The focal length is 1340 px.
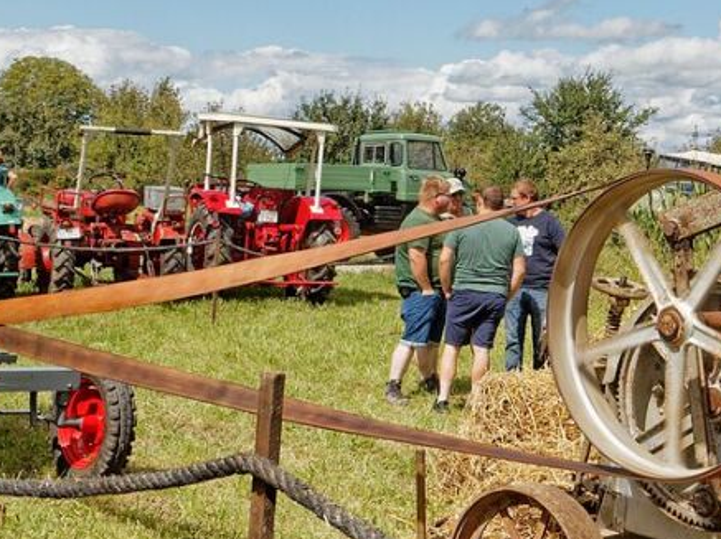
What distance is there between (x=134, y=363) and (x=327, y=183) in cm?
2060

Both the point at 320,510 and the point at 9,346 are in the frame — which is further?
the point at 9,346

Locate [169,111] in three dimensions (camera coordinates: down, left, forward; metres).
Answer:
(-6.18, 7.38, 52.69)

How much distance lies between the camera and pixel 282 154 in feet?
71.2

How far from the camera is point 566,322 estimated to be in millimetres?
4248

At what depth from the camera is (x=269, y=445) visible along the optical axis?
3.43 metres

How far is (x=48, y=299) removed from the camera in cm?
395

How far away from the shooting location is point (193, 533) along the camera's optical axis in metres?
6.65

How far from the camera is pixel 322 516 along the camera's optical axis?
3320 millimetres

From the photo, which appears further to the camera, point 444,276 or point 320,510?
point 444,276

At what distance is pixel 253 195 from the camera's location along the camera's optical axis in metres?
18.5

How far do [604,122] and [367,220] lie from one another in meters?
19.3

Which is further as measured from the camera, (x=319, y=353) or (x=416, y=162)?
(x=416, y=162)

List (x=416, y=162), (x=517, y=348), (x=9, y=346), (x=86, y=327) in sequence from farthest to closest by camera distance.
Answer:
(x=416, y=162) → (x=86, y=327) → (x=517, y=348) → (x=9, y=346)

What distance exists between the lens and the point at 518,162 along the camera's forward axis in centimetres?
4238

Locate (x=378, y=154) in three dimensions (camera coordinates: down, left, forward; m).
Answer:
(-2.23, -0.36, 25.89)

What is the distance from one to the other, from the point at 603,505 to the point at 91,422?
3704 millimetres

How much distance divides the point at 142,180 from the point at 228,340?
89.9 feet

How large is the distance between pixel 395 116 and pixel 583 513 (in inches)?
1847

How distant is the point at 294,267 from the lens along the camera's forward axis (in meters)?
3.67

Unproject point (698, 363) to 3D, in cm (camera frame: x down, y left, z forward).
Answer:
(30, -108, 424)

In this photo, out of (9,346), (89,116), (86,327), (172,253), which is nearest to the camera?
(9,346)

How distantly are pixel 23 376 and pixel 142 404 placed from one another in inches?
118
